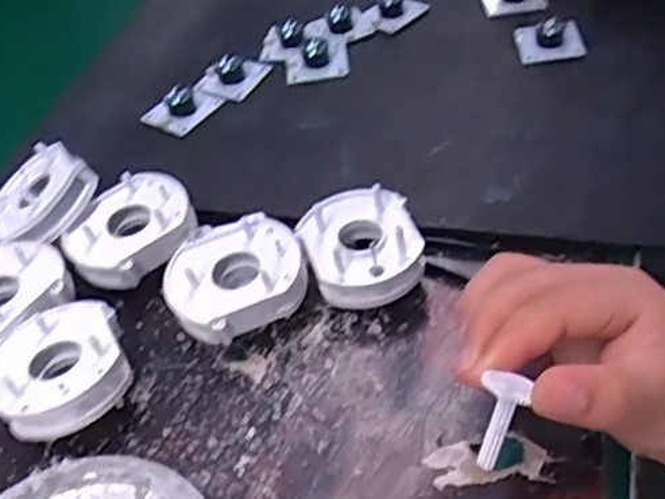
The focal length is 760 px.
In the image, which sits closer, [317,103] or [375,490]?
[375,490]

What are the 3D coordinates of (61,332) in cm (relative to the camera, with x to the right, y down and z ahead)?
(-13.5, 4.1, 38.7)

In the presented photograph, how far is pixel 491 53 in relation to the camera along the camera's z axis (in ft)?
1.848

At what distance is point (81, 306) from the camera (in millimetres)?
395

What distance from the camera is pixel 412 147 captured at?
19.69 inches

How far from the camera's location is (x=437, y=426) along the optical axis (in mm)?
353

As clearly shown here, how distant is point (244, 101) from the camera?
1.799ft

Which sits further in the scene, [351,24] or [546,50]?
[351,24]

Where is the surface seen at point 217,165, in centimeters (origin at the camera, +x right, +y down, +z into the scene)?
(-7.7, -5.6, 51.5)

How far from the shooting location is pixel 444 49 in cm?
57.9

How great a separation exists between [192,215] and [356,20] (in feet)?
0.813

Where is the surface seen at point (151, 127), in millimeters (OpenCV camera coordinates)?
(-126, -85, 540)

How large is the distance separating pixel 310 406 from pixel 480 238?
0.440ft

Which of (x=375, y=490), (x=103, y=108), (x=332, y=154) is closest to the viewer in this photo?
(x=375, y=490)

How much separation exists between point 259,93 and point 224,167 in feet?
0.240

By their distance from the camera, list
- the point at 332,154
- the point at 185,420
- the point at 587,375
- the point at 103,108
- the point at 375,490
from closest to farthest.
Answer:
the point at 587,375 → the point at 375,490 → the point at 185,420 → the point at 332,154 → the point at 103,108

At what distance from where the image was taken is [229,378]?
0.392 metres

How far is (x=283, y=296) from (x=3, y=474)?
6.16 inches

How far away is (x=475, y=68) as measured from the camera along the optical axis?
543 millimetres

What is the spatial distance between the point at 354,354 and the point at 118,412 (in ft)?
0.399

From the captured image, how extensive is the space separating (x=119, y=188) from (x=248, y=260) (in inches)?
3.78

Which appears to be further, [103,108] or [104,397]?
[103,108]

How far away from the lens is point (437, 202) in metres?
0.453
